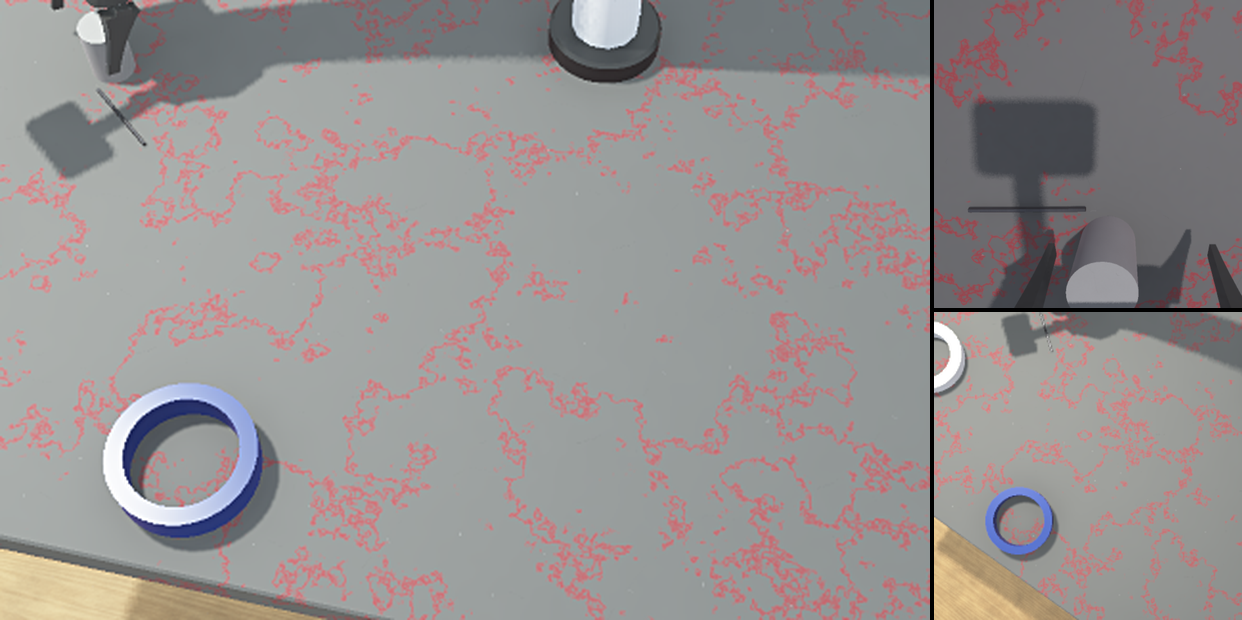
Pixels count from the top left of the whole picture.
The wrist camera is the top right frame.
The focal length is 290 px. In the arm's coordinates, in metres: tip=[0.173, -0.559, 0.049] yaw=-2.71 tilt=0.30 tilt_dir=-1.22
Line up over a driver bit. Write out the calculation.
Driver bit: at (1027, 209)
Spot straight below the gripper: (1130, 225)
Error right in the picture ≈ -0.061 m
Error up in the picture ≈ 0.013 m
Picture right, in the arm's axes = (cos(yaw), sin(yaw)) = (cos(-2.71), sin(-2.71)) = (-0.908, -0.418)
Picture up, in the arm's axes = (-sin(yaw), cos(yaw)) = (0.418, -0.908)
Move = error right · picture right + error up · picture up = -0.061 · (-0.908, -0.418) + 0.013 · (0.418, -0.908) = (0.061, 0.014) m
Target = tip + move = (0.173, -0.559) + (0.061, 0.014) = (0.234, -0.545) m
Length of the move = √(0.061² + 0.014²) = 0.063 m
Lined up already (within 0.02 m)? 0.063 ≥ 0.02, so no
